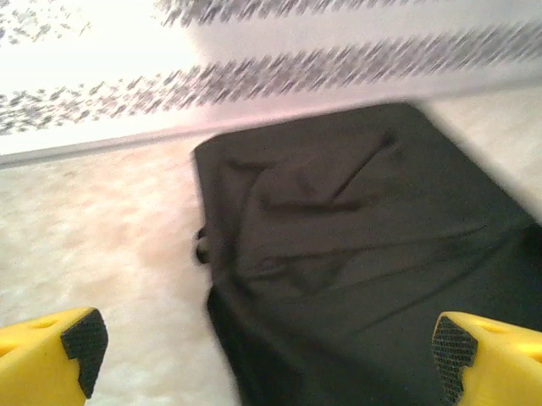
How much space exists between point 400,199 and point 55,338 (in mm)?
296

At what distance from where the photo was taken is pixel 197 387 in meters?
0.308

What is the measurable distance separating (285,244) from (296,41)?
0.402 meters

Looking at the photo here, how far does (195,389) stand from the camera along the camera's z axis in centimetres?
30.7

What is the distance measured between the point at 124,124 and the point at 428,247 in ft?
1.705

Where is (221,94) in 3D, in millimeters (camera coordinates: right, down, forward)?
(-77, -195, 582)

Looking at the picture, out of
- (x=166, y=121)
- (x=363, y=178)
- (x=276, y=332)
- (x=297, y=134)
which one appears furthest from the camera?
(x=166, y=121)

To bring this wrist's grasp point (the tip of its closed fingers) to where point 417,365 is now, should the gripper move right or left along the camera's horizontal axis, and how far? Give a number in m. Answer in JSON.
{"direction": "right", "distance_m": 0.098}

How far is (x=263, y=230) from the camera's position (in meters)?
0.303

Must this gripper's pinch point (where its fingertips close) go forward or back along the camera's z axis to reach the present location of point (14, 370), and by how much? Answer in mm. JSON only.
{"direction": "back", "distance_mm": 30}

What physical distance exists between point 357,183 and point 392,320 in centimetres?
14.0

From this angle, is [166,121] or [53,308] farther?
[166,121]

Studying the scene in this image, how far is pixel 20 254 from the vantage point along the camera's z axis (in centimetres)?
42.4

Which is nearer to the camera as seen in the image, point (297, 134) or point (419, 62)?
point (297, 134)

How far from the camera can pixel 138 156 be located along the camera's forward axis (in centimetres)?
55.1

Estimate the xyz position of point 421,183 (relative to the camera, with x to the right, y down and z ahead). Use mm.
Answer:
(157, -22, 333)

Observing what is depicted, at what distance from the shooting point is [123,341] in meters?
0.342

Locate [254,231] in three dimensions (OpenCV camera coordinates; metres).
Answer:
(-0.010, 0.023, 0.303)

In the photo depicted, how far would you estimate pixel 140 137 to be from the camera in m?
0.588

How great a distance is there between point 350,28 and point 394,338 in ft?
1.675

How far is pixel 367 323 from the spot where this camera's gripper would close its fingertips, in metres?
0.162

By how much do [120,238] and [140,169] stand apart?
0.450ft

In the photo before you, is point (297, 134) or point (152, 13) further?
point (152, 13)

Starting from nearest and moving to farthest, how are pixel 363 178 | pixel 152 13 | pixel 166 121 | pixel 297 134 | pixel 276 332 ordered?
1. pixel 276 332
2. pixel 363 178
3. pixel 297 134
4. pixel 152 13
5. pixel 166 121

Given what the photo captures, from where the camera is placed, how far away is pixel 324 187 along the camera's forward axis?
33.0 centimetres

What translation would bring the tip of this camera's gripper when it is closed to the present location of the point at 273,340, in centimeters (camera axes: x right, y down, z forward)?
(0.5, 6.2, 14.4)

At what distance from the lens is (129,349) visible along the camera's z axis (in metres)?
0.335
